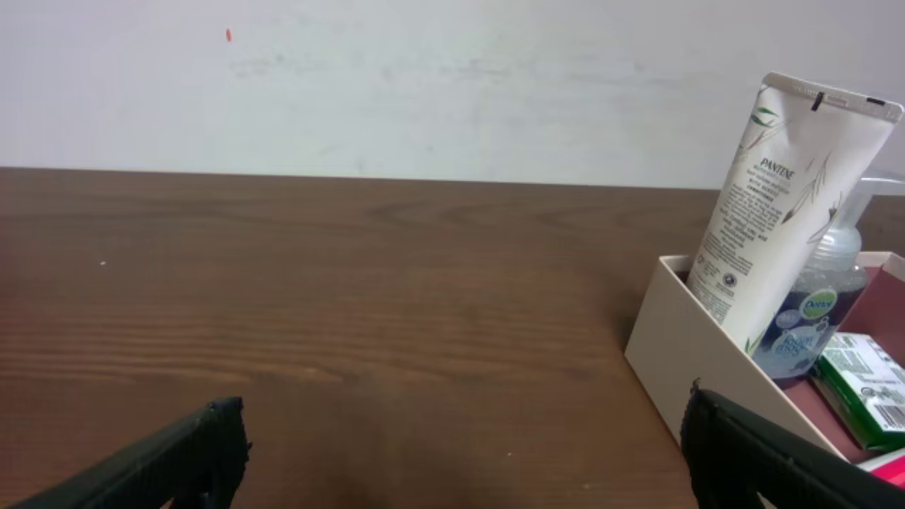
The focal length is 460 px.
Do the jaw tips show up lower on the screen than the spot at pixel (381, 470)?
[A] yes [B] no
[B] no
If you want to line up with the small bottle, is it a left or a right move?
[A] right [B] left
[A] right
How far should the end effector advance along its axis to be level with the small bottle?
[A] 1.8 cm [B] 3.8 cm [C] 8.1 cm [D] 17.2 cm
[D] 17.2 cm
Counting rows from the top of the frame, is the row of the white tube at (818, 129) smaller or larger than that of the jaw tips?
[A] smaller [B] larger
[A] smaller
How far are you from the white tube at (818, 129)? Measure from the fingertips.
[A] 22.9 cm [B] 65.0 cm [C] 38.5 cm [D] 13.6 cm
[A] 22.9 cm
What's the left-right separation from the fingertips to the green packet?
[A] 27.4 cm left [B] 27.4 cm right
[B] 27.4 cm right
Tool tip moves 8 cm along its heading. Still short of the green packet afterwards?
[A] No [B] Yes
[B] Yes
